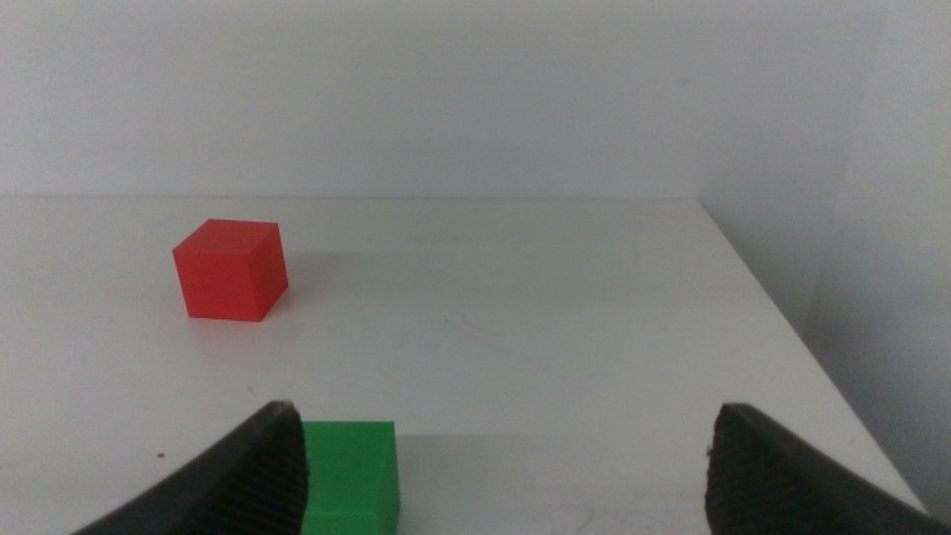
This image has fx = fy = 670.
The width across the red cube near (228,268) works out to 0.073 m.
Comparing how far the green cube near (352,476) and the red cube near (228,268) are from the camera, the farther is the red cube.
